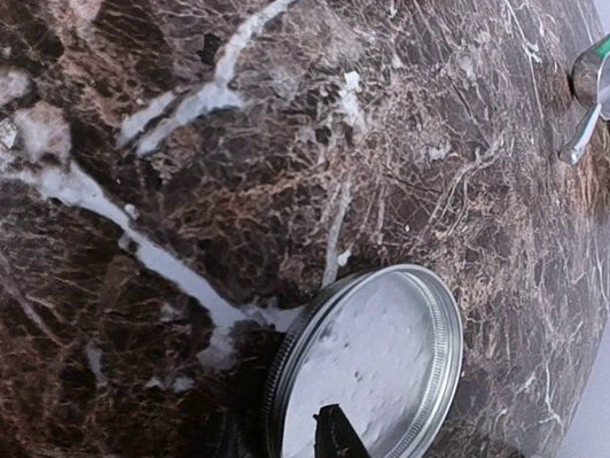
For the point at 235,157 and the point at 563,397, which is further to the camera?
the point at 563,397

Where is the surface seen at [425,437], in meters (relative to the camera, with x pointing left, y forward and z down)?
(-0.051, 0.142, 0.086)

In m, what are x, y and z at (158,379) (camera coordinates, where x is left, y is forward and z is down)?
(0.034, 0.084, 0.036)

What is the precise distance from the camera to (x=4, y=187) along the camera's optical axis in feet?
0.205

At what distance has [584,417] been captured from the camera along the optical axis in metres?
0.401

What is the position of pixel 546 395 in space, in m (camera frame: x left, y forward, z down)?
(-0.197, 0.259, 0.133)

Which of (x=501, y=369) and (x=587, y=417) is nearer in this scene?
(x=501, y=369)

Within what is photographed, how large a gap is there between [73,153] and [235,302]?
52 mm

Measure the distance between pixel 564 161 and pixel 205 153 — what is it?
0.251 metres

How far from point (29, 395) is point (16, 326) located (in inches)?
0.64

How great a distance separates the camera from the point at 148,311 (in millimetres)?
83

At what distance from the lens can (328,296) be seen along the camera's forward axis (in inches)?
4.24

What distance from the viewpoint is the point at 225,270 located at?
0.094 meters

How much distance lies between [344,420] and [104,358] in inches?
2.21

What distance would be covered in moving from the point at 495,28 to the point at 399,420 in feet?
0.643

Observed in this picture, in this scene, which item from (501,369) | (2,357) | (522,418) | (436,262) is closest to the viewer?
(2,357)

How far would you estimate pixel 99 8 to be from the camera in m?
0.071

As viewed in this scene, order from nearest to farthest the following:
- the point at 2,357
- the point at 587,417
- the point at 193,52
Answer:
the point at 2,357 → the point at 193,52 → the point at 587,417

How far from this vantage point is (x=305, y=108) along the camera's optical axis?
105 millimetres

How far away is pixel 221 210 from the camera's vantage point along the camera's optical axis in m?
0.092

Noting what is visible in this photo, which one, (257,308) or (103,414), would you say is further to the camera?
(257,308)

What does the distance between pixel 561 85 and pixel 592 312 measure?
23.7 cm

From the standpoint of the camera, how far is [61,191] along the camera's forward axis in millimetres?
70
